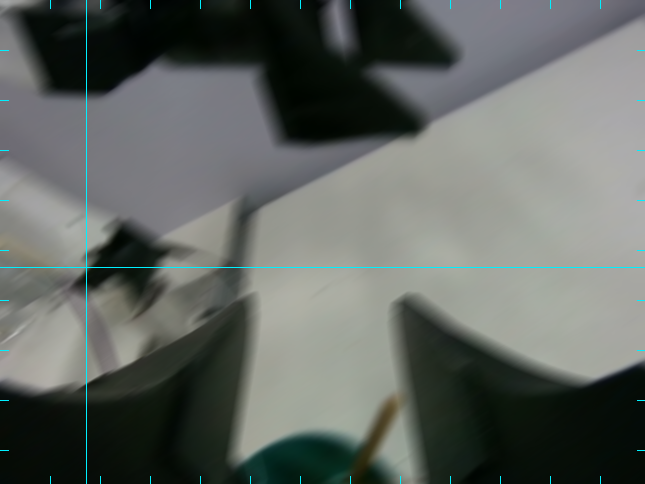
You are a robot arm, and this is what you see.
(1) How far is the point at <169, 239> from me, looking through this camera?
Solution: 77.1 cm.
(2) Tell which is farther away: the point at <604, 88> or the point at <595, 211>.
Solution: The point at <604, 88>.
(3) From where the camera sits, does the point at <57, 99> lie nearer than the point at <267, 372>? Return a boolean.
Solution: False
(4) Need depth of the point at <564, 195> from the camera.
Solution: 40.0 cm.
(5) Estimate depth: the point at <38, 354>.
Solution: 70.5 cm.
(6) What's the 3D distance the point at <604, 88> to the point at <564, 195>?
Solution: 19.8 cm.
